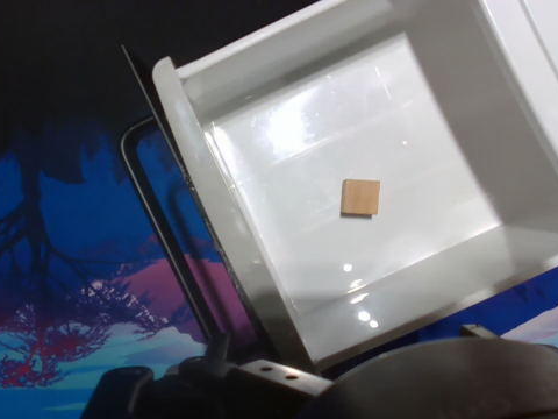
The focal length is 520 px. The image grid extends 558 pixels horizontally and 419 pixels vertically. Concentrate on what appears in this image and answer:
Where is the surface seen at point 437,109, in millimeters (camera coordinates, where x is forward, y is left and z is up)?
(325, -96, 60)

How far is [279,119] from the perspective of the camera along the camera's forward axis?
1.059 ft

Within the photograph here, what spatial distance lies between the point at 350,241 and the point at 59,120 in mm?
255

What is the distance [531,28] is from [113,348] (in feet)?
1.186

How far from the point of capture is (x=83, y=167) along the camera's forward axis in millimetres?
417

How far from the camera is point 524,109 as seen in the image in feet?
0.784

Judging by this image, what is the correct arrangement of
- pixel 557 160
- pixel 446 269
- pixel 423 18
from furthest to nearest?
pixel 423 18
pixel 446 269
pixel 557 160

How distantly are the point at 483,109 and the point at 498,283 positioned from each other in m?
0.120

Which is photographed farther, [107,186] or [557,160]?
[107,186]

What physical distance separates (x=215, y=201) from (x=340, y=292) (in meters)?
0.119

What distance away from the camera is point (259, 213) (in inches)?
12.71

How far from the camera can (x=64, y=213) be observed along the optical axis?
417 mm

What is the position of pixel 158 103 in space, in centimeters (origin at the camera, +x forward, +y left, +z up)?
(25.9, 6.0, 5.3)

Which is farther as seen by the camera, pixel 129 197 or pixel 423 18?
pixel 129 197

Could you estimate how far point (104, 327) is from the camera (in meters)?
0.420

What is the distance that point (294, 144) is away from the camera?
0.323 meters

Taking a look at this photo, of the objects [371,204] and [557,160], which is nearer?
[557,160]

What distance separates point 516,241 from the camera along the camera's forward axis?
289mm

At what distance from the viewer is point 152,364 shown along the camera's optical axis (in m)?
0.423

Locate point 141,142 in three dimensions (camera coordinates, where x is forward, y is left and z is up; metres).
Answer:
(0.420, 0.111, 0.054)

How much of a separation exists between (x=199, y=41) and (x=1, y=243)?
0.228 metres

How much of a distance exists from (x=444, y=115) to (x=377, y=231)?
3.16 inches

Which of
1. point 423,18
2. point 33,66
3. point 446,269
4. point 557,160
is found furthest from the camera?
point 33,66
